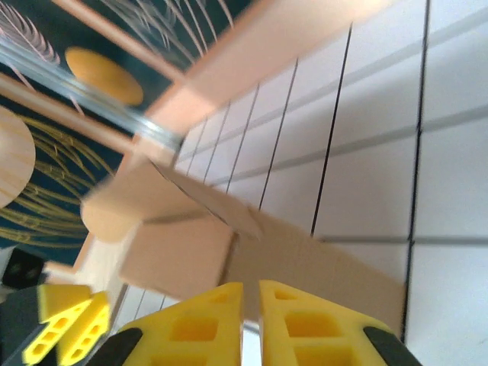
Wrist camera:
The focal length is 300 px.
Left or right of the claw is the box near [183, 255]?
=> left
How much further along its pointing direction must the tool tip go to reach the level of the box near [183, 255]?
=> 6.7 centimeters
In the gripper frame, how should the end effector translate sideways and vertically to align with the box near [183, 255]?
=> 3.7 centimeters left and 3.9 centimeters down
